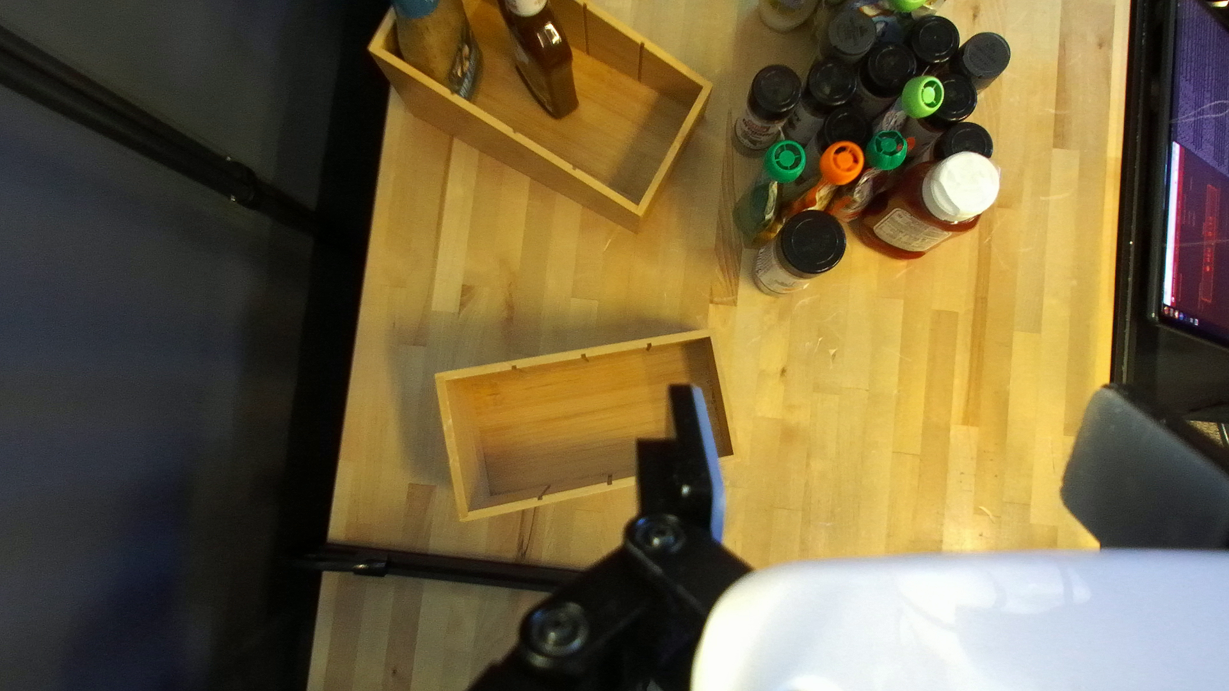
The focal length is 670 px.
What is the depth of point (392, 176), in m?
0.697
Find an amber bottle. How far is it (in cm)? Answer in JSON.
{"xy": [539, 41], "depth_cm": 56.6}
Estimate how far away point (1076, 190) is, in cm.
69.3
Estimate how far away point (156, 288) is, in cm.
62.0
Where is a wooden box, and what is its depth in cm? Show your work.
Position in the image: (548, 416)
Endpoints: (447, 447), (722, 400)
Size in pixels = √((722 − 447)² + (447 − 400)²) = 279 px
True size ≈ 26.2 cm
Distance from the camera = focal length × true size / size in pixels = 670 × 26.2 / 279 = 62.9 cm
